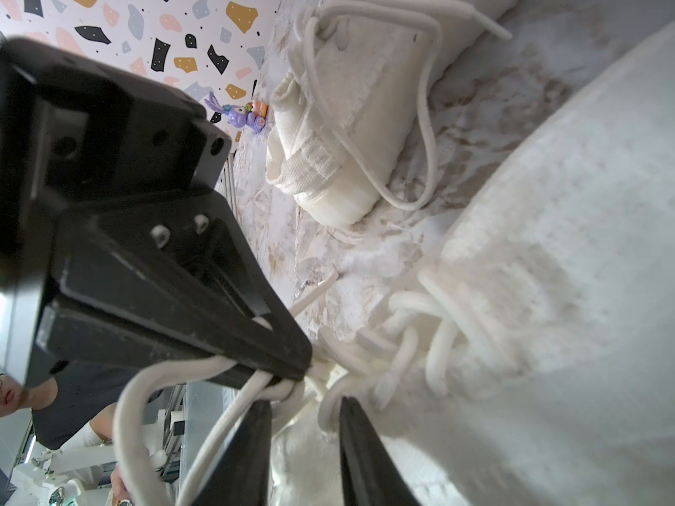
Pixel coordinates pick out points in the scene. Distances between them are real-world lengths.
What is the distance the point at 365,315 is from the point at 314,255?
0.276 ft

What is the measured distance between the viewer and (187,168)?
0.099 meters

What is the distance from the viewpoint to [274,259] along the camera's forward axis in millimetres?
332

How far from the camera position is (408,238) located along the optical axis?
16.8 centimetres

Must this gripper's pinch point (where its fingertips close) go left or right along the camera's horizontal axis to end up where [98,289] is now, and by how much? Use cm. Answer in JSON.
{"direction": "left", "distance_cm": 5.1}

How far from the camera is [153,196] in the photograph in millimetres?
89

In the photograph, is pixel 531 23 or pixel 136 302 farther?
pixel 531 23

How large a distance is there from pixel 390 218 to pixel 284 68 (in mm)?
324

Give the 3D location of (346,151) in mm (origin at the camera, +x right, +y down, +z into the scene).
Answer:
(4, -52, 156)

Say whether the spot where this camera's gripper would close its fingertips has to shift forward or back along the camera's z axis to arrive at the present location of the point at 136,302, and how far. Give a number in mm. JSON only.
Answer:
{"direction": "back", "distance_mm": 26}

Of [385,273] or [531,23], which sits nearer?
[531,23]

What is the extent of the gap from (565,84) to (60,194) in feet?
0.554

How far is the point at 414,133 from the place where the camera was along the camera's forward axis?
174mm

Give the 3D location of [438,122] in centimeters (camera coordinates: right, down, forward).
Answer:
(5.4, -6.6, 16.2)

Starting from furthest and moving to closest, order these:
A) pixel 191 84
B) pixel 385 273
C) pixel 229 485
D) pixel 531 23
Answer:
pixel 191 84
pixel 385 273
pixel 531 23
pixel 229 485

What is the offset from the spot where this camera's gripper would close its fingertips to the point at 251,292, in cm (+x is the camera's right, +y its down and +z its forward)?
(-2.3, -3.6, 1.2)

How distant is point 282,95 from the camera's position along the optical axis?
17.2cm

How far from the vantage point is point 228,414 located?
80 millimetres

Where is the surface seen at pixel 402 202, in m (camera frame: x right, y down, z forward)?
(0.036, -0.027, 0.166)

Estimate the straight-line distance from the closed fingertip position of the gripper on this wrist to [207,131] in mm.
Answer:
97

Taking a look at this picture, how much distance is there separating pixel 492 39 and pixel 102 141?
0.167 m

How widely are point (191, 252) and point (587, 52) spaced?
159 mm

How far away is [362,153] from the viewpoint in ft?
0.524

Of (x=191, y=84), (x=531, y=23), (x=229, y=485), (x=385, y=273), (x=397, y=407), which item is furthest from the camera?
(x=191, y=84)

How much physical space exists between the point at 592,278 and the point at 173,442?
93.3 centimetres

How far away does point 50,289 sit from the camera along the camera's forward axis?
67mm

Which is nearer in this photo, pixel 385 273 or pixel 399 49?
pixel 399 49
